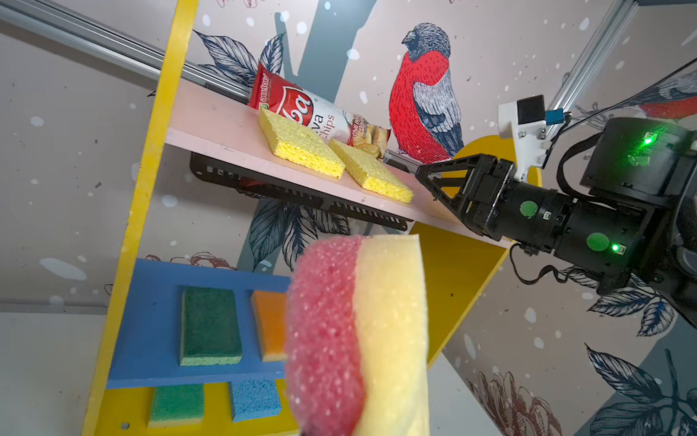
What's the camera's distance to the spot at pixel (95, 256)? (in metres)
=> 0.532 m
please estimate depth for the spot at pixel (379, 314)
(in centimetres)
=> 8.3 cm
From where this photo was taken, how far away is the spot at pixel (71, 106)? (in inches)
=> 16.9 in
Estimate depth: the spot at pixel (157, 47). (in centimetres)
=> 41.6 cm
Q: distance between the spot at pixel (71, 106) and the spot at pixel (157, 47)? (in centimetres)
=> 14.8 cm
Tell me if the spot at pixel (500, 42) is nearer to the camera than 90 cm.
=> Yes
